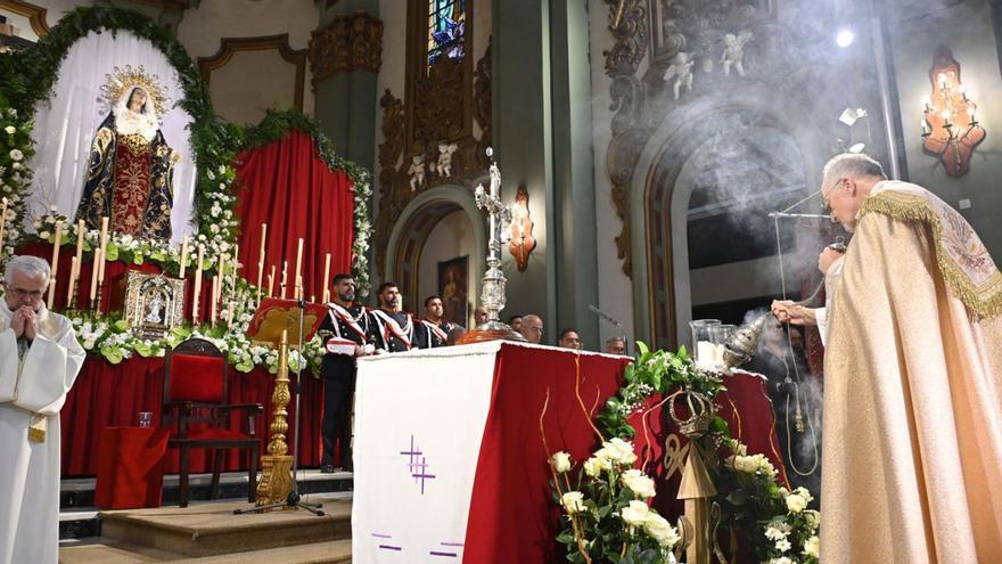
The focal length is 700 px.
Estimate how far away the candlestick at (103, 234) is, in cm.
582.0
